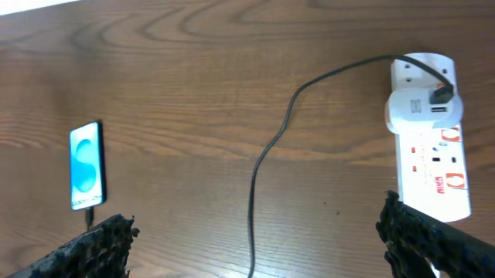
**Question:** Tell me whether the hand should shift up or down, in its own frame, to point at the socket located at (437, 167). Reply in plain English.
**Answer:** In the gripper's frame, pointing straight at the socket located at (437, 167) requires the gripper to move down.

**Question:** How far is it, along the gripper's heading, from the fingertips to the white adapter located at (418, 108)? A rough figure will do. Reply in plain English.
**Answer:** In the gripper's forward direction, the gap from the tips to the white adapter located at (418, 108) measures 19 centimetres.

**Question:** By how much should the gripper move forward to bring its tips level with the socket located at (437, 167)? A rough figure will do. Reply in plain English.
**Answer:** The along-axis distance from the fingertips to the socket located at (437, 167) works out to 17 centimetres.

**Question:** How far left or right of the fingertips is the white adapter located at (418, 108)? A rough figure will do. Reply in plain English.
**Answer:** I need to move sideways to line up with the white adapter located at (418, 108), and the move is 19 centimetres to the right.

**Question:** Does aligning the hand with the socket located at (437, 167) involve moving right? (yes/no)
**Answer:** Yes.

